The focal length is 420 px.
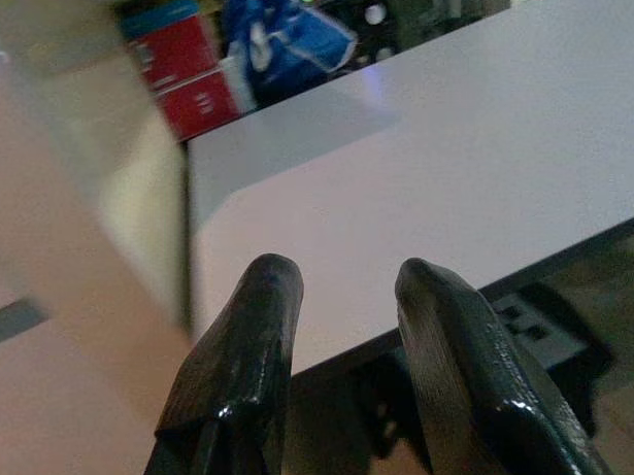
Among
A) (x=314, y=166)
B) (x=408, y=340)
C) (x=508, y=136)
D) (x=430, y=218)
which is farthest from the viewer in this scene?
(x=314, y=166)

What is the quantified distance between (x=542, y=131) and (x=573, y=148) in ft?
0.161

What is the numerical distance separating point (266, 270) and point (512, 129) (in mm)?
400

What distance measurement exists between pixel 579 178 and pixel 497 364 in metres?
0.310

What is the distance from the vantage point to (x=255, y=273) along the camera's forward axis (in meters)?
0.087

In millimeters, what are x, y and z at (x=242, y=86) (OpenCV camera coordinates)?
(-156, -319, 880)

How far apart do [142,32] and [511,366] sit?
0.920 m

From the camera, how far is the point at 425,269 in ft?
0.292

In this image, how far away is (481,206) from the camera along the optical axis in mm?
324

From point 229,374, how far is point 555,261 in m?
0.255

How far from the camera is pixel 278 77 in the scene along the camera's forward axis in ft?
3.010

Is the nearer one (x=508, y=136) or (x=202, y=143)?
(x=508, y=136)

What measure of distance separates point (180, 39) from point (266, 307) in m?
0.871

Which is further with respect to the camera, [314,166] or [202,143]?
[202,143]

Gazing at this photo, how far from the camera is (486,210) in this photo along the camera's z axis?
0.318 m

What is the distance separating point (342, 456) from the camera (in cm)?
92.0

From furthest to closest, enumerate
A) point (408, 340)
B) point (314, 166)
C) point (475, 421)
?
point (314, 166)
point (408, 340)
point (475, 421)

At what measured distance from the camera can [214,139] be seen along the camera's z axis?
2.523ft

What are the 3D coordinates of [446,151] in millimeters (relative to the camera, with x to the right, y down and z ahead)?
(129, -85, 416)

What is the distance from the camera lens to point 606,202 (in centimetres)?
28.2

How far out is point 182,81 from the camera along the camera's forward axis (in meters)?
0.831

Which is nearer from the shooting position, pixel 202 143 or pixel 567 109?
pixel 567 109

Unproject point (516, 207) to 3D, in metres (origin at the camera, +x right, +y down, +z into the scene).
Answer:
(0.148, -0.022, 0.308)
